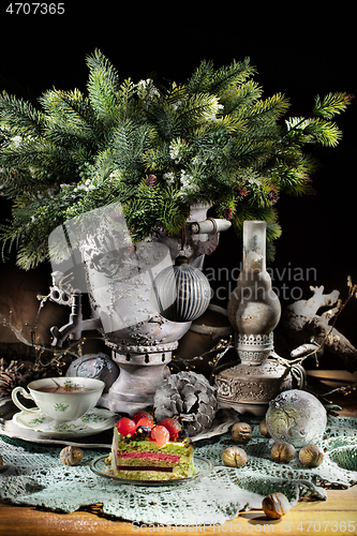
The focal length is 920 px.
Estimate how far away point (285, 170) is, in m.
1.45
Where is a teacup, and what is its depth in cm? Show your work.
Position in the image: (61, 397)
Opposite edges: (13, 400), (101, 393)
Apparent size = √((101 − 13)² + (400 − 393)²) = 88 px
True size ≈ 12.8 cm
Depth = focal length × true size / apparent size = 920 × 12.8 / 88 = 133.8 cm
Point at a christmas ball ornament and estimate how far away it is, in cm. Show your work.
Position in the image: (181, 292)
Opposite edges: (179, 256), (183, 321)
Apparent size = √((183 − 179)² + (321 − 256)²) = 65 px
True size ≈ 9.4 cm
Depth = focal length × true size / apparent size = 920 × 9.4 / 65 = 133.0 cm
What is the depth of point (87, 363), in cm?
150.2
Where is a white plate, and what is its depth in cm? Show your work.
Position in the image: (70, 427)
Opposite edges: (15, 423), (117, 420)
Apparent size = √((117 − 15)² + (423 − 420)²) = 102 px
True size ≈ 15.1 cm
Depth = focal length × true size / apparent size = 920 × 15.1 / 102 = 136.2 cm
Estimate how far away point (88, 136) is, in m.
1.39
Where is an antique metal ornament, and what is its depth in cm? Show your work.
Position in the image: (254, 332)
Opposite edges: (252, 414), (256, 221)
Apparent size = √((256 − 252)² + (414 − 221)²) = 193 px
True size ≈ 30.9 cm
Depth = focal length × true size / apparent size = 920 × 30.9 / 193 = 147.3 cm
